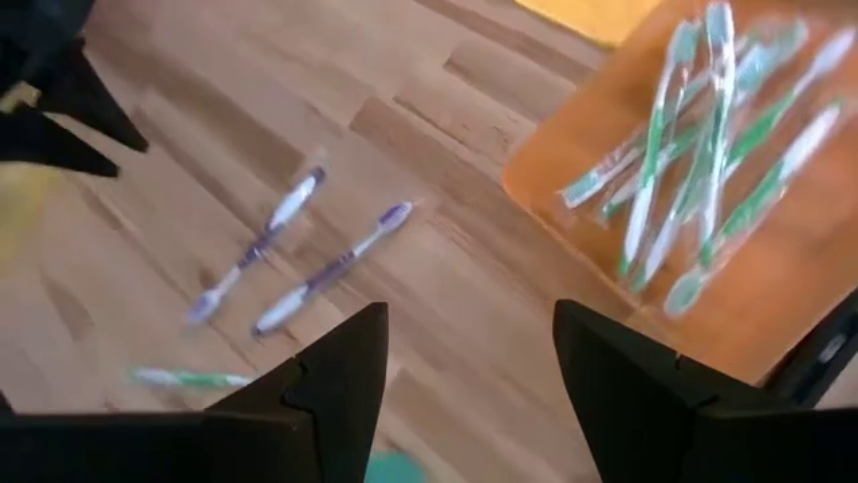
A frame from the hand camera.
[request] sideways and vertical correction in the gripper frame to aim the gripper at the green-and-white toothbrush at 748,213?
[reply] Right: 20.2 cm, down: 3.0 cm.
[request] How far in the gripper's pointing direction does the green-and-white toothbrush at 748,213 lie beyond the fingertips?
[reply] Around 18.7 cm.
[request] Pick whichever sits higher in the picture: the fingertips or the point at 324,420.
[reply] The fingertips.
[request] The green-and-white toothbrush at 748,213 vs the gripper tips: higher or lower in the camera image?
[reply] Higher.
